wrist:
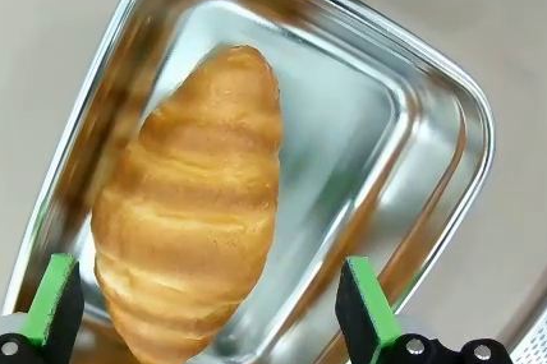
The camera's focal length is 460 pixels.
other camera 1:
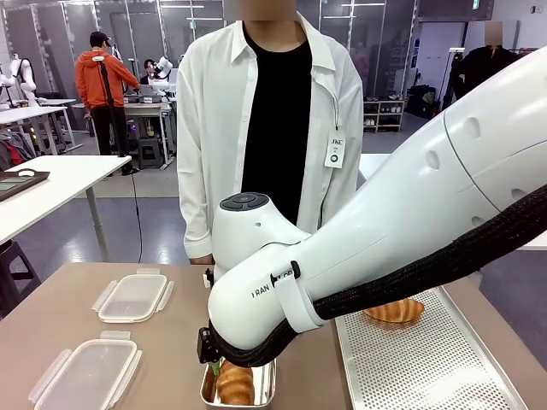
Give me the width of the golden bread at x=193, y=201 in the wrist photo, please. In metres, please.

0.066 m

